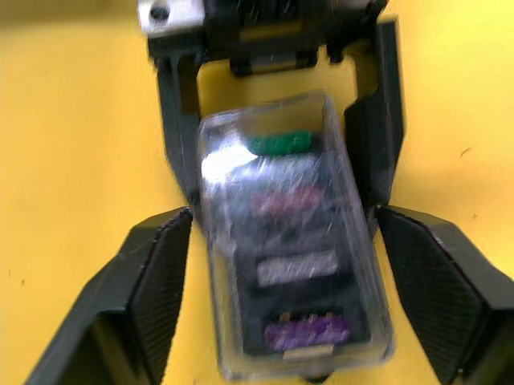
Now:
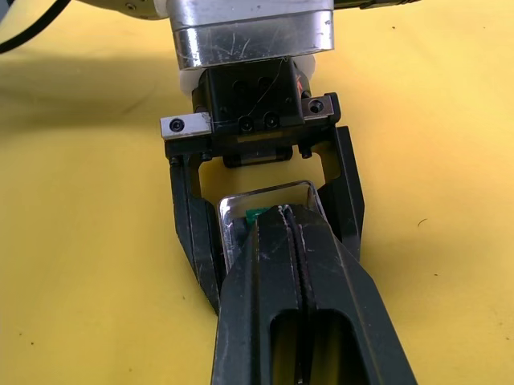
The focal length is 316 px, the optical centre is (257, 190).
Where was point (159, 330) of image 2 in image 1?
hidden
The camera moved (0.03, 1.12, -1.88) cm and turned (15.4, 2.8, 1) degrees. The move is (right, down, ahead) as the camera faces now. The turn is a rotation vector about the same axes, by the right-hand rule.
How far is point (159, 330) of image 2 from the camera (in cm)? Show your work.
Match in image 1: hidden, so can't triangulate
Estimated depth ~ 11.0 cm
